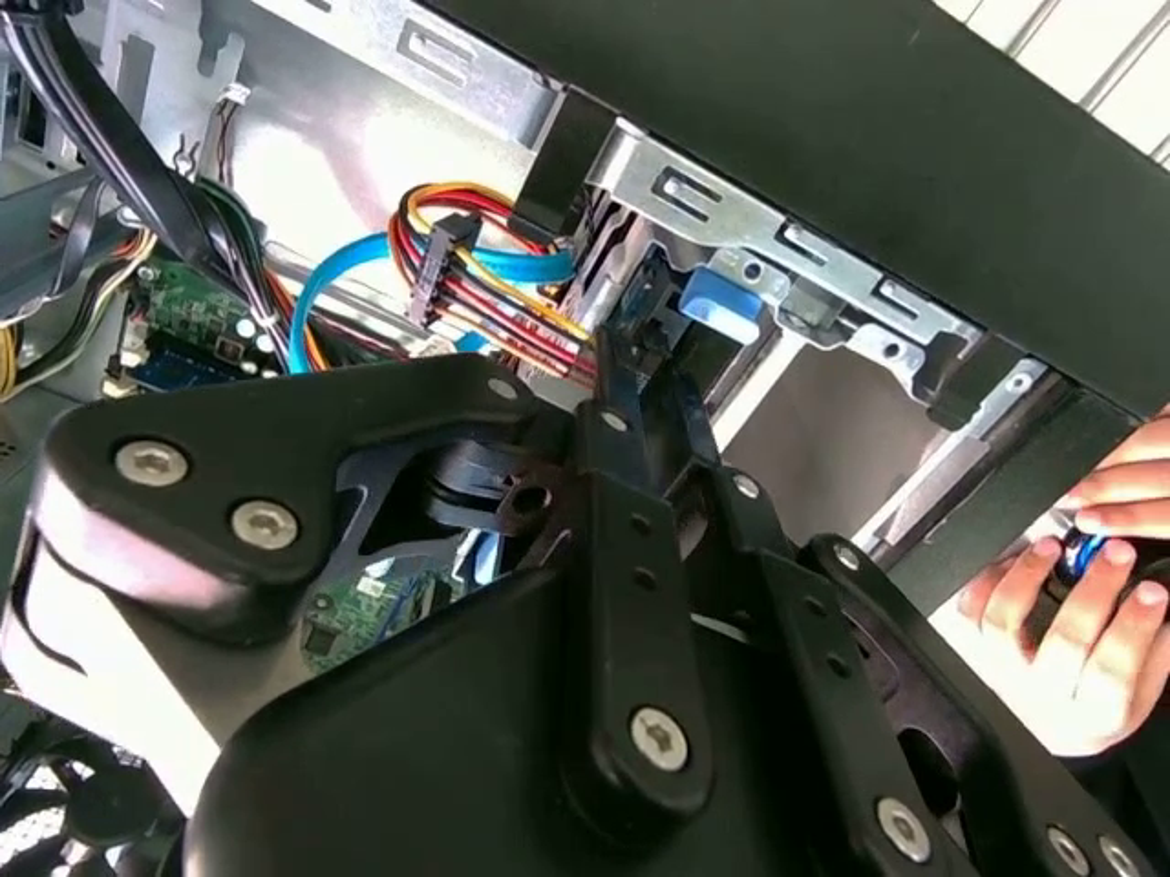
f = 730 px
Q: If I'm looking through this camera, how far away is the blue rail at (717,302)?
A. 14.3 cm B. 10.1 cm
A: A.
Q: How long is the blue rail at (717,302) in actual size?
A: 1.6 cm
